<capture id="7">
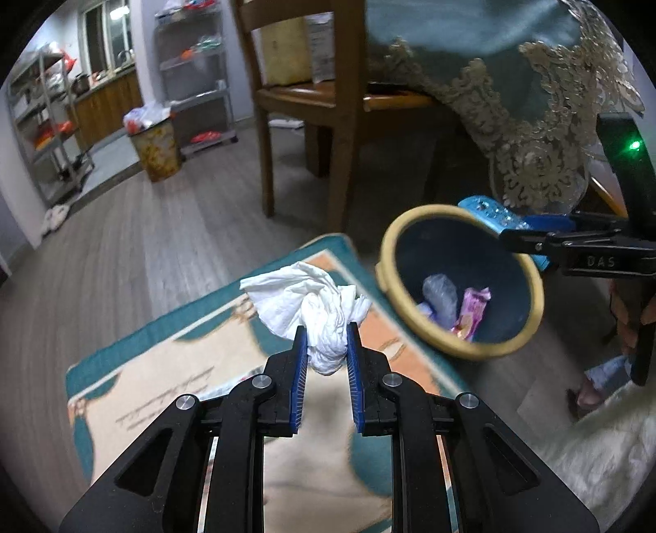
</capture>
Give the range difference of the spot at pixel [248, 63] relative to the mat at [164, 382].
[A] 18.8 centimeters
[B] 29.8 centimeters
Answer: A
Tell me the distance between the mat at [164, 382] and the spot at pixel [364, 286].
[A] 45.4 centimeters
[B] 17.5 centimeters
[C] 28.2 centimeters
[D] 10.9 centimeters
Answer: C
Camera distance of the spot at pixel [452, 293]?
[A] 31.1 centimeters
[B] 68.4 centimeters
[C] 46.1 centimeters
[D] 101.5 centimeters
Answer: C
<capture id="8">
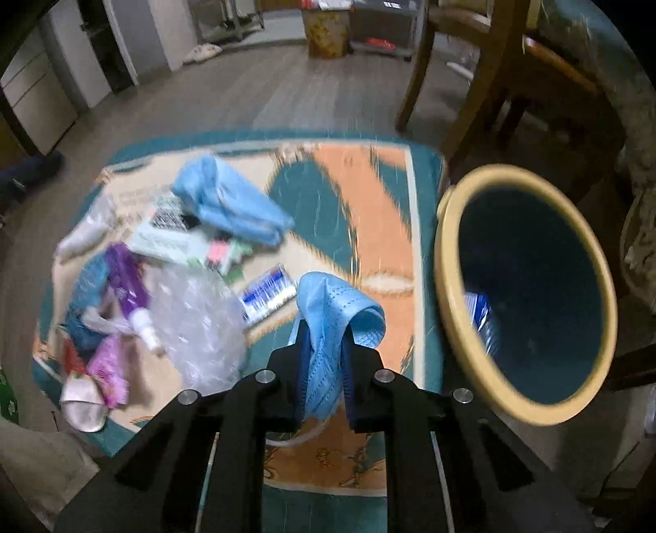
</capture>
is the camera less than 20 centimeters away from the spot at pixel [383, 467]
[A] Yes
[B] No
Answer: A
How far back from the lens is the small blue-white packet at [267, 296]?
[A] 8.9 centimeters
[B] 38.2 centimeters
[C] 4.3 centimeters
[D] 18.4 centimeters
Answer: D
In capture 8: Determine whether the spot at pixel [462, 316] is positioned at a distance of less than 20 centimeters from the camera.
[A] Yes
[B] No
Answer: A
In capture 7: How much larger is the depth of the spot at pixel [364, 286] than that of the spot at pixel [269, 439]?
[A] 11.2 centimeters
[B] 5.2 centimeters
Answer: A
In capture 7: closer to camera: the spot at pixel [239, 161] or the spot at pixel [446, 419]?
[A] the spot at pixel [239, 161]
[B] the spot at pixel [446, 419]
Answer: B
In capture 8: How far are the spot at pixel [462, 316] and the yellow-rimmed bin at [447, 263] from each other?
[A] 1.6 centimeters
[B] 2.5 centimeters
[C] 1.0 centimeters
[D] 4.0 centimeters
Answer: D
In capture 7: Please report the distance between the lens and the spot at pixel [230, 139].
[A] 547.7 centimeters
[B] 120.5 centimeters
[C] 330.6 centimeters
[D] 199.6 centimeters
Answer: B
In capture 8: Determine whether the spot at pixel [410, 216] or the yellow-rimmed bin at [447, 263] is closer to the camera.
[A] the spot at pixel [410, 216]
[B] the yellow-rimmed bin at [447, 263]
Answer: B
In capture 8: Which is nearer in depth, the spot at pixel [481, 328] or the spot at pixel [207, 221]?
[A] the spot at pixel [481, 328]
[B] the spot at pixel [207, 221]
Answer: B
